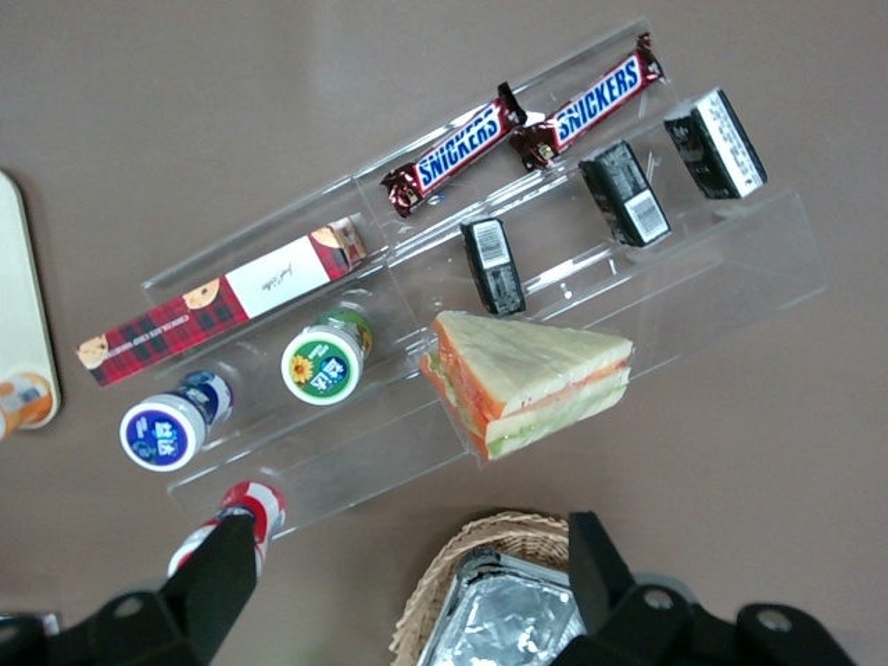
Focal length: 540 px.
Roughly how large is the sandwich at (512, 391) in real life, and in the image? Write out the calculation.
True size ~ 13.0 cm
Opposite edges: (431, 380), (612, 405)
Apparent size = sqrt((612 - 431)**2 + (405 - 380)**2) = 183 px
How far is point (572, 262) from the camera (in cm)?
52.2
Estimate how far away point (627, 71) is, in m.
0.438
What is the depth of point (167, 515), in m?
0.592
